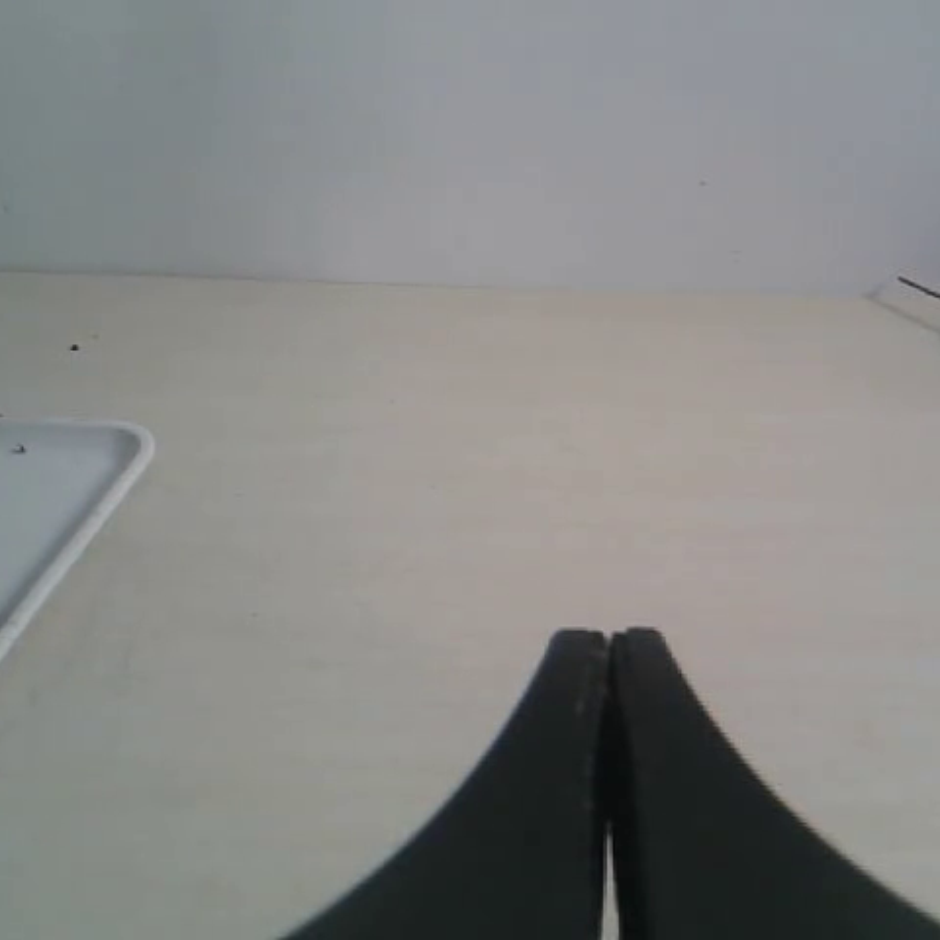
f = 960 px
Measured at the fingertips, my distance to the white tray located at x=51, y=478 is 42 cm.
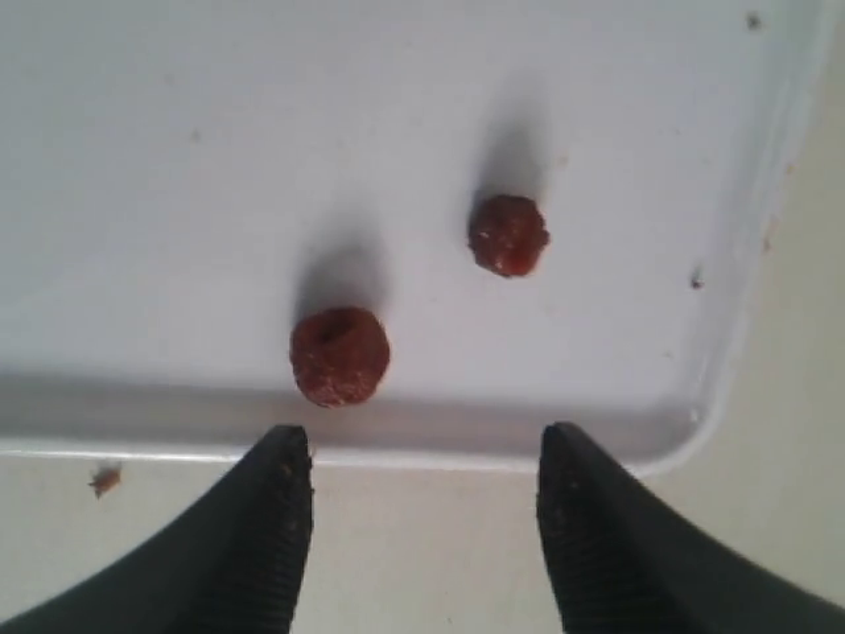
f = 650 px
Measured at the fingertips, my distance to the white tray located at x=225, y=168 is 10 cm.
